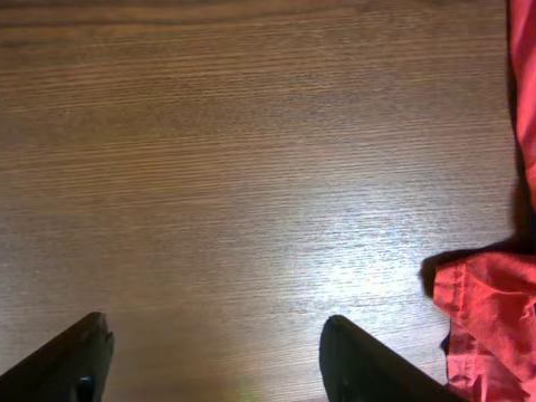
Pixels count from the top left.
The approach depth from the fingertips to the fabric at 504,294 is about 12.1 centimetres.
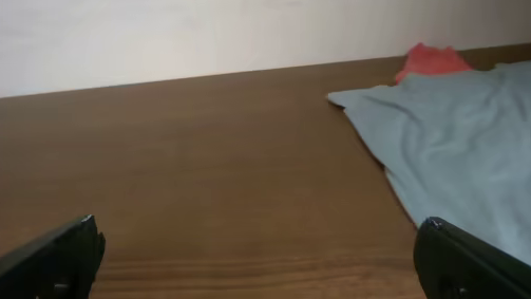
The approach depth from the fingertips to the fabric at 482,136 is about 24.6 centimetres.
